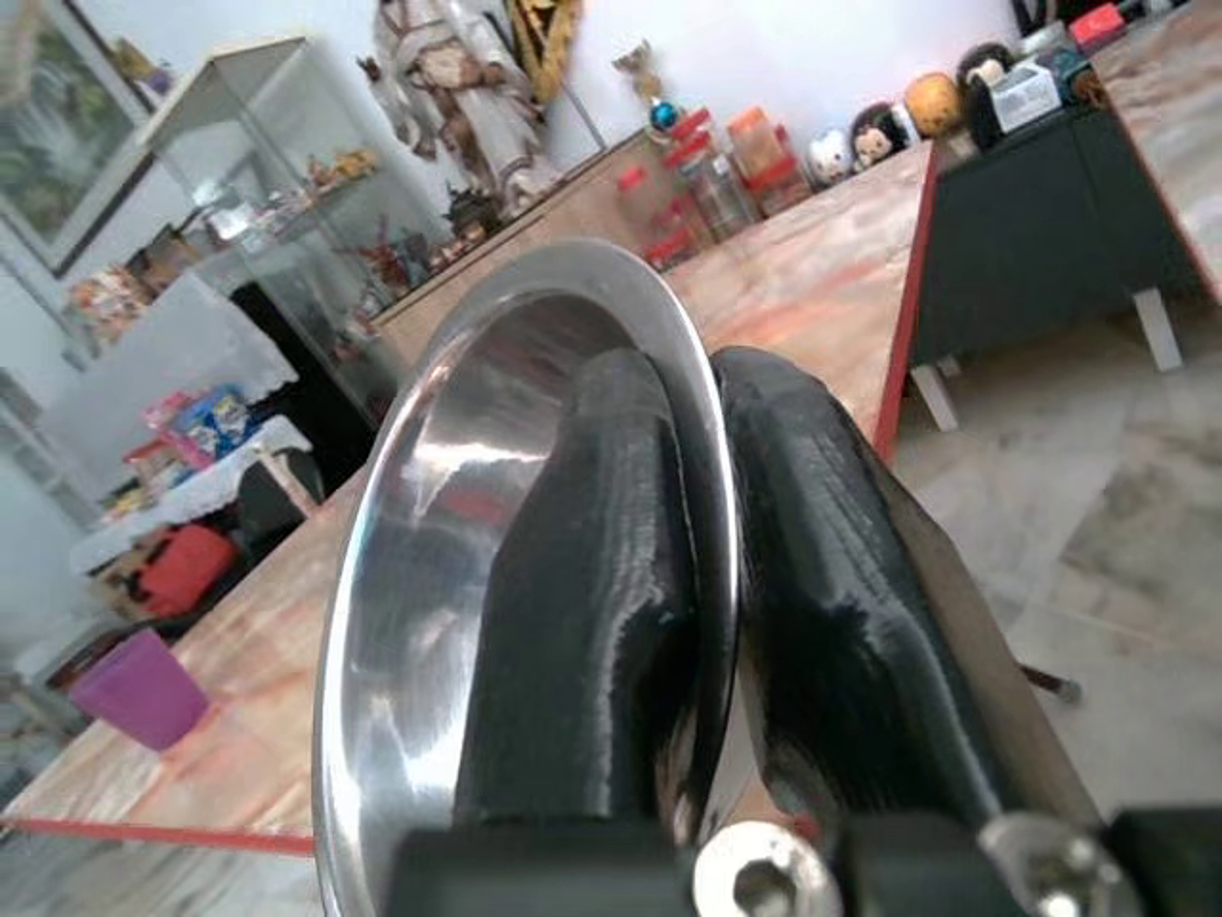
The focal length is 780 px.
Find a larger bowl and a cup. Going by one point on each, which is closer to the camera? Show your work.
Larger bowl: pixel (464, 444), depth ≈ 18.4 cm
Cup: pixel (134, 667), depth ≈ 64.0 cm
Compare the depths: 18.4 < 64.0
Closer: larger bowl
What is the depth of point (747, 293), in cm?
82.2
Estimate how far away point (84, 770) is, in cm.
74.7
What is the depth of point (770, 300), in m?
0.74
